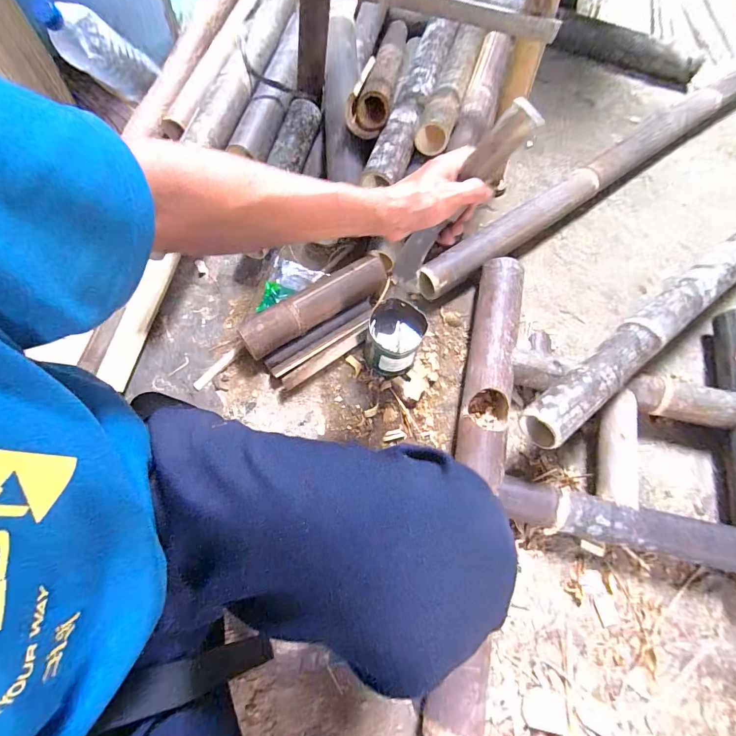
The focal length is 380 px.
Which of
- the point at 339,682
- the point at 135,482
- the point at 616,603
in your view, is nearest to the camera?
the point at 135,482

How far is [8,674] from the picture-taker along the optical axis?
0.17m

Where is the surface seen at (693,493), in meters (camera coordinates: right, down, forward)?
(0.560, 0.217, 0.675)

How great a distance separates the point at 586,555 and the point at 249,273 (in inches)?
31.51

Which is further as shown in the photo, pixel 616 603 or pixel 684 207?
pixel 684 207

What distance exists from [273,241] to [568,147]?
37.68 inches

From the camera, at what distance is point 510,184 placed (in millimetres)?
921

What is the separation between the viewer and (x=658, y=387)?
2.181ft

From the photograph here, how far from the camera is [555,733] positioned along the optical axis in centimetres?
52.3

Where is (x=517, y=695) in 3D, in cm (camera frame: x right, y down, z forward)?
(21.4, 47.3, 54.5)

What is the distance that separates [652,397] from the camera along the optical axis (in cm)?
66.4

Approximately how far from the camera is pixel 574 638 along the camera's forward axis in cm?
57.8

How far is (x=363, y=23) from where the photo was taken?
90.9cm

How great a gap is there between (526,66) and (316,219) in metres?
0.60

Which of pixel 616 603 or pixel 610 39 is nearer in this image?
pixel 616 603

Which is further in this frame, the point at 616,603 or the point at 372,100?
the point at 372,100

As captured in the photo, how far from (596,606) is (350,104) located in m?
0.94

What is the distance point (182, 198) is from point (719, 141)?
1.32 m

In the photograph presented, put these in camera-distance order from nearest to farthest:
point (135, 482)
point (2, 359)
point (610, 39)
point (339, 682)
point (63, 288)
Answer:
point (2, 359)
point (63, 288)
point (135, 482)
point (339, 682)
point (610, 39)

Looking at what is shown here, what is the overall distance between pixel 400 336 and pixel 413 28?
2.944 ft

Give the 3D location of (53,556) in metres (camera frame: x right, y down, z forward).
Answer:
(-0.171, 0.102, 0.199)

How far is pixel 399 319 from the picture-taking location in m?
0.69

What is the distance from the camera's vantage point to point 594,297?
2.713ft
